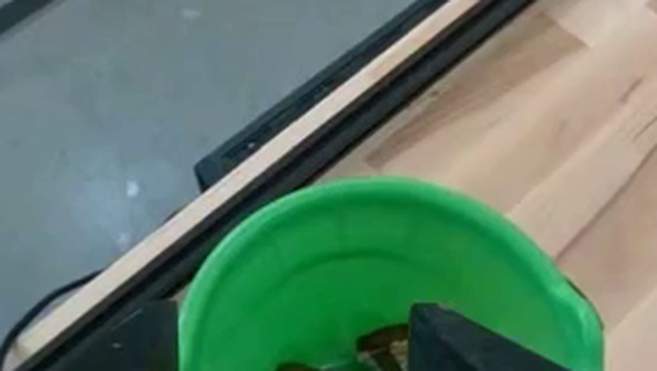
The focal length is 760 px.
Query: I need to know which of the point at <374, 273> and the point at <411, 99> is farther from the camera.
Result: The point at <411, 99>
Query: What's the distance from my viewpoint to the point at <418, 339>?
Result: 4.0 inches
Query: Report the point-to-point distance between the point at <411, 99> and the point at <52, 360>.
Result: 11.2 inches
